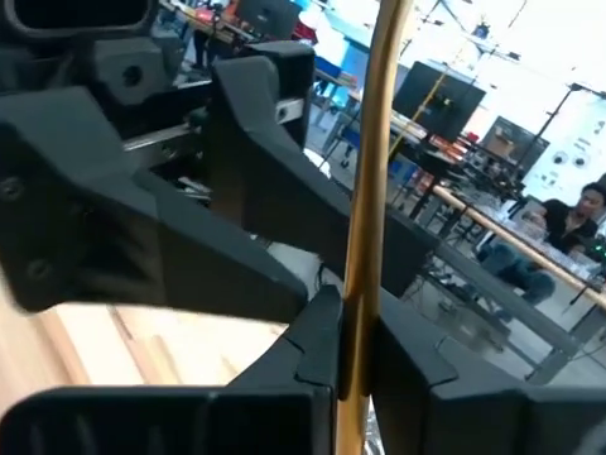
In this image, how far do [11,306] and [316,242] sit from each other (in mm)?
366

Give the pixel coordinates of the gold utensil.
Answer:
(366, 190)

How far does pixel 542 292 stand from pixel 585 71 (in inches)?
94.21

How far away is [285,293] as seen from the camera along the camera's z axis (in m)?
0.10

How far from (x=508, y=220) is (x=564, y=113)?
5.883ft

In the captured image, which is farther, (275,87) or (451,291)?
(451,291)

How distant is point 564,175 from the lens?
3650 millimetres

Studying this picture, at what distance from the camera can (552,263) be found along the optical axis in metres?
2.22

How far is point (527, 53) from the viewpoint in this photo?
3873 mm

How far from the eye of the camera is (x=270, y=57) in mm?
164

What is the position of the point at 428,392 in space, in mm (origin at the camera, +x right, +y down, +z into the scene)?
(19, 25, 61)

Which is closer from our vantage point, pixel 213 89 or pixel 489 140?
pixel 213 89

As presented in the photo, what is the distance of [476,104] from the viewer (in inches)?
108.89

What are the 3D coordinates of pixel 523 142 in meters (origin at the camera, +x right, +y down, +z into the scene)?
(2.079, -0.802, 3.777)

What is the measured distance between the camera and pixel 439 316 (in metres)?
2.82

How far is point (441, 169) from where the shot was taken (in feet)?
9.55

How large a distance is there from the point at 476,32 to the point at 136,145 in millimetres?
4797
